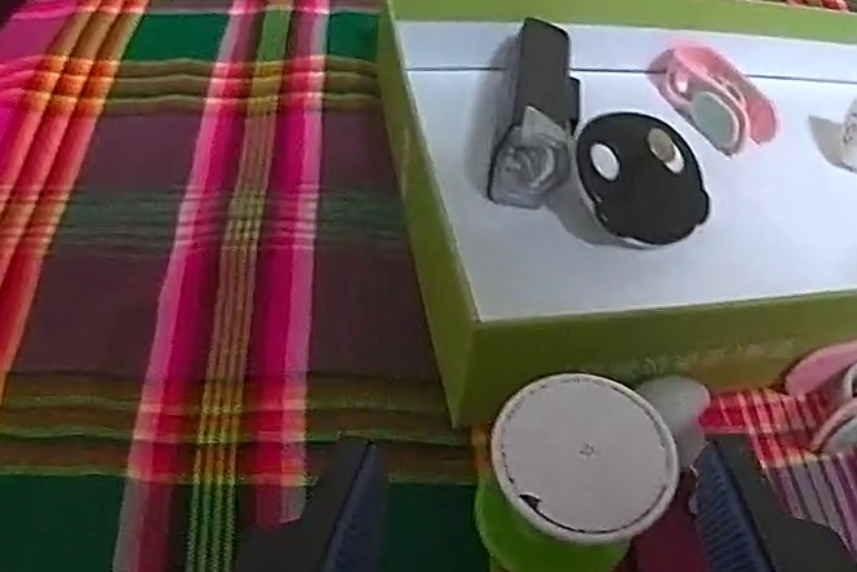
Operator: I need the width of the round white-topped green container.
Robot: 1.7 inches
